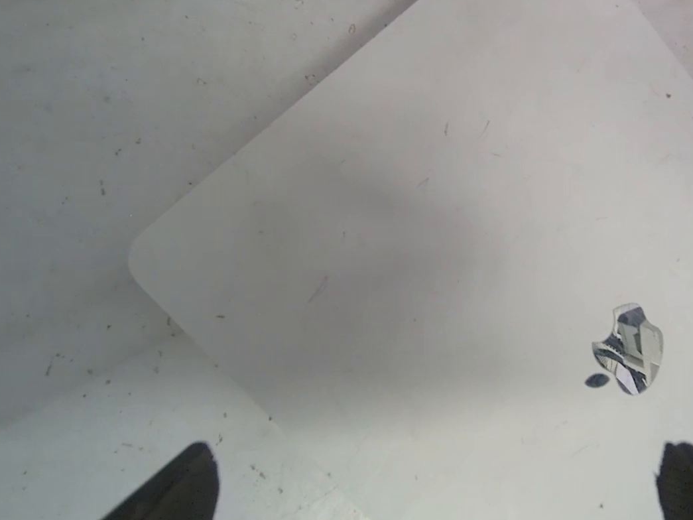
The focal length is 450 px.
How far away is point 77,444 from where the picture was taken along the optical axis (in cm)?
16.4

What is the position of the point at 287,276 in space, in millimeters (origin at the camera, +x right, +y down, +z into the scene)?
(-18, 5, 160)

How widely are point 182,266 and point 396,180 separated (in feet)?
0.250

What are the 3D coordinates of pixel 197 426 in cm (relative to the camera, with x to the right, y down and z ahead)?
(-4.5, 5.0, 16.5)

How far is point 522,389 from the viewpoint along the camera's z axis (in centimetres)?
15.9

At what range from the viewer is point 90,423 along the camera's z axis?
0.164 meters

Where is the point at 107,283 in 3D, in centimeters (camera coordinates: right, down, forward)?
(-7.3, 0.6, 16.5)

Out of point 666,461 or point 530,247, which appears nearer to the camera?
point 666,461

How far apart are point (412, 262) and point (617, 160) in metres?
0.097

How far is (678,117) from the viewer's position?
0.169 meters

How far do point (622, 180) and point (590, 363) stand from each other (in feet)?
0.234

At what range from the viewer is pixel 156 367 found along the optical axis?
16.5 cm

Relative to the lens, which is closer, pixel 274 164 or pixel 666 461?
pixel 666 461

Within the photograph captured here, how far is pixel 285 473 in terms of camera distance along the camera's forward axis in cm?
16.5

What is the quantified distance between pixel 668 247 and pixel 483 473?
113 millimetres

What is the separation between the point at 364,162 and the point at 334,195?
1.5 centimetres

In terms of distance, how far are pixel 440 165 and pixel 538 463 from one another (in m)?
0.108

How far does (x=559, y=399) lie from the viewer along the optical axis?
0.159 metres

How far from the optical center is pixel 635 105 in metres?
0.170

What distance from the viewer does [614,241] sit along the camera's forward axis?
0.533 ft

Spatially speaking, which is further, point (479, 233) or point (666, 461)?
point (479, 233)
